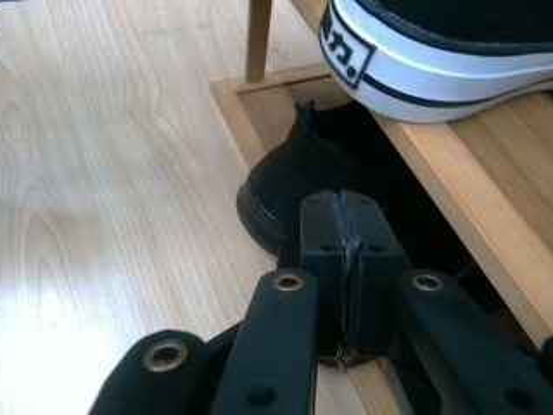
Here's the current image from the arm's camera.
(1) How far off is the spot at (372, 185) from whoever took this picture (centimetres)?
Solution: 23 centimetres
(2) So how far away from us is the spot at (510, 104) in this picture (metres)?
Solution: 0.16 metres
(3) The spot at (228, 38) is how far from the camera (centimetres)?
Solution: 44 centimetres
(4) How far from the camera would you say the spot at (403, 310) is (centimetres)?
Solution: 7 centimetres
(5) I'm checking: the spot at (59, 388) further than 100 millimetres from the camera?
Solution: yes
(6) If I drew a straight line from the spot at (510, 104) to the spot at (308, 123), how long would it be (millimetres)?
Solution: 102 millimetres
